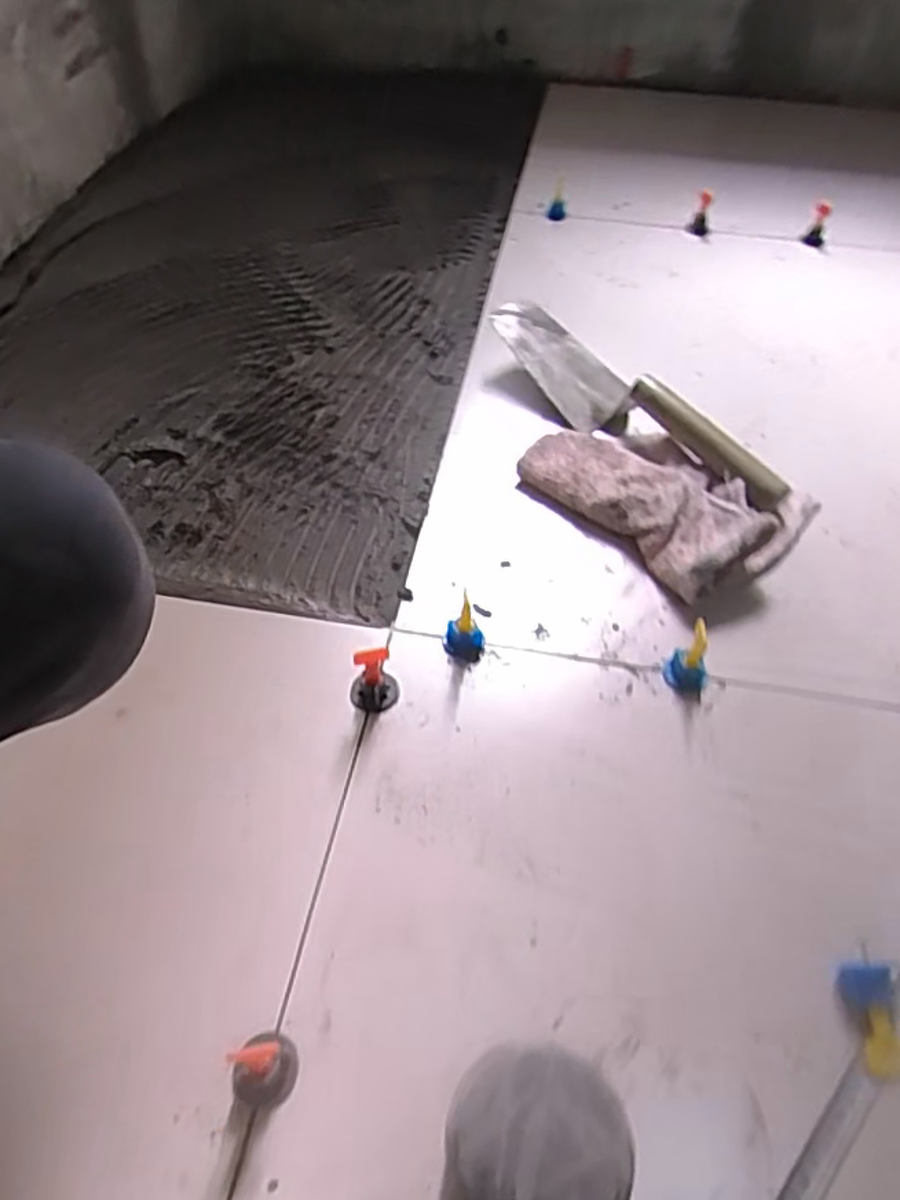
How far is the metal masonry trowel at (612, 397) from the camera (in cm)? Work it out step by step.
Edges: (491, 316), (787, 499)
True size ≈ 34.4 cm
Size in pixels = √((787 − 491)² + (499 − 316)²) = 348 px
Focal length ≈ 770 px
Distance from the camera = focal length × true size ÷ size in pixels = 770 × 34.4 ÷ 348 = 76.1 cm
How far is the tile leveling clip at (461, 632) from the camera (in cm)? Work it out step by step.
Edges: (465, 591), (471, 664)
True size ≈ 5.7 cm
Size in pixels = √((471 − 465)² + (664 − 591)²) = 73 px
Distance from the camera = focal length × true size ÷ size in pixels = 770 × 5.7 ÷ 73 = 60.1 cm
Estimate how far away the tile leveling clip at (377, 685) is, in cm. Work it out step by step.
Edges: (375, 647), (375, 715)
True size ≈ 4.9 cm
Size in pixels = 715 − 647 = 68 px
Distance from the camera = focal length × true size ÷ size in pixels = 770 × 4.9 ÷ 68 = 55.5 cm
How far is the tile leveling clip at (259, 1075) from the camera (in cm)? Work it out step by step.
Edges: (265, 1032), (265, 1109)
True size ≈ 4.1 cm
Size in pixels = 1109 − 1032 = 77 px
Distance from the camera = focal length × true size ÷ size in pixels = 770 × 4.1 ÷ 77 = 41.0 cm
